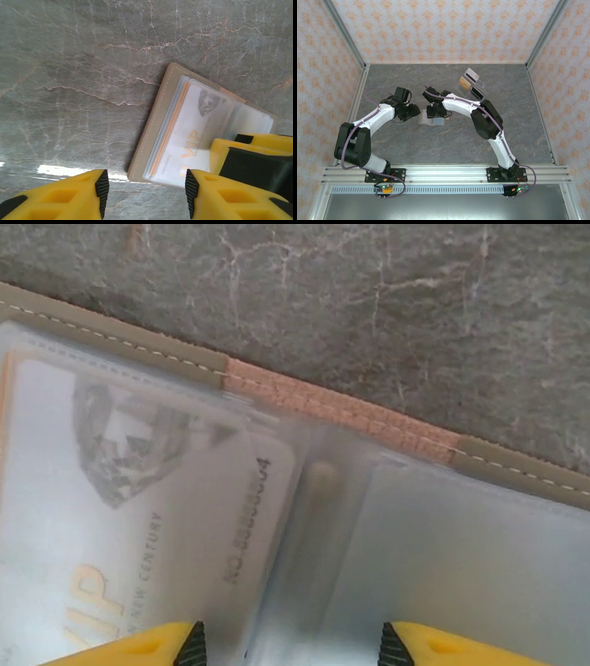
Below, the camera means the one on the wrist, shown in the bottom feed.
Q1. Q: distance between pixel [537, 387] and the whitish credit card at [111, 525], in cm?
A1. The distance is about 8.5 cm.

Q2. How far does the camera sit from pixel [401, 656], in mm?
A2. It's roughly 78 mm from the lens.

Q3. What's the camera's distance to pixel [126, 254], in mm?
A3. 93 mm.

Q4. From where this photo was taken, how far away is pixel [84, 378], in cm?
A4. Pixel [84, 378] sits about 9.7 cm away.

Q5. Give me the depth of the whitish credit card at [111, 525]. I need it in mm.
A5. About 101 mm.

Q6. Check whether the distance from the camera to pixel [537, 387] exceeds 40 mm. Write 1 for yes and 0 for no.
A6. 1

